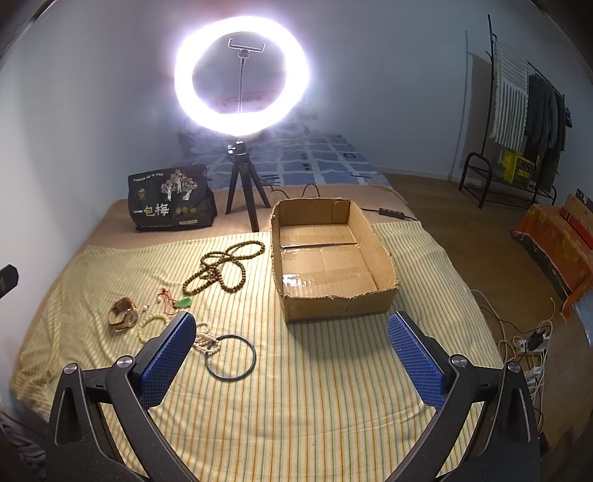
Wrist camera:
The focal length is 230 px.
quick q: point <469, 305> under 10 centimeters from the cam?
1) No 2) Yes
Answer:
1
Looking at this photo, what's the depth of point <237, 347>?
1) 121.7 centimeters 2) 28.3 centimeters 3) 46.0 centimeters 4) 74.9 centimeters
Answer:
2
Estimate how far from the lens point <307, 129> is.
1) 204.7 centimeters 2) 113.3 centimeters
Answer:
2
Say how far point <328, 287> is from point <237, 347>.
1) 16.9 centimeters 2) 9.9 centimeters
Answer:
1
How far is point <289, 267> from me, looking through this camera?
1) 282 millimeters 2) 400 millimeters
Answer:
2
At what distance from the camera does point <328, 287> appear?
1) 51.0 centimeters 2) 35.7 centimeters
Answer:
2
